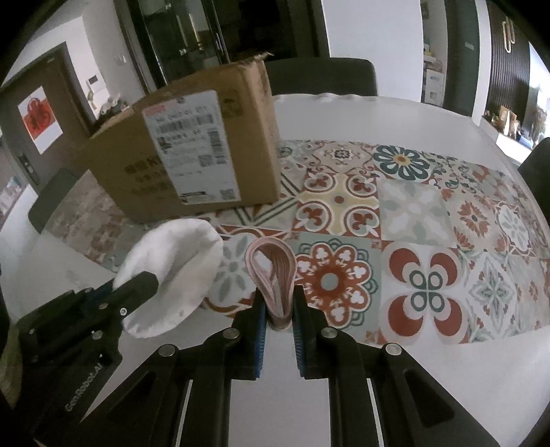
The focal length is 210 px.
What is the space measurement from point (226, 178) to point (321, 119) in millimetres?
278

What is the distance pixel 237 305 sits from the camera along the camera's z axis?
17.7 centimetres

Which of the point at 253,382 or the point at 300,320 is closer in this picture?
the point at 300,320

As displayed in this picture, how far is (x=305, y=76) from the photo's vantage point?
19.26 inches

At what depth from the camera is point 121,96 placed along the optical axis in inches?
52.04

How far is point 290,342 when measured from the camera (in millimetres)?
150

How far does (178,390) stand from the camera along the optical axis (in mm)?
55

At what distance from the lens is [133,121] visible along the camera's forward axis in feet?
0.473

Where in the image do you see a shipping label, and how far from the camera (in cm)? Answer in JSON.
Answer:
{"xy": [193, 151], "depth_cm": 18.1}

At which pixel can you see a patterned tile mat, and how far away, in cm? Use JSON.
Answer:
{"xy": [412, 213], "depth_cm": 20.1}

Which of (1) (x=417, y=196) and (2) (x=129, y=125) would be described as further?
(1) (x=417, y=196)

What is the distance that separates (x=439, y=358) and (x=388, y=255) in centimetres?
10.8

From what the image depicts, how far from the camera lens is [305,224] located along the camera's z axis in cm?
21.8

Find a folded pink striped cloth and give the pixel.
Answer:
(273, 271)

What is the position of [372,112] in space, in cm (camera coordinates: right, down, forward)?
(20.6, -27.3, 37.4)

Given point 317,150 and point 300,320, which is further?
point 317,150

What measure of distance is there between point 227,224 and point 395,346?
211 millimetres

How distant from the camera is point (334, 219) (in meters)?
0.216

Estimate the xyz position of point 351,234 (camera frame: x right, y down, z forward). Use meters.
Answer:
(0.072, -0.003, 0.201)
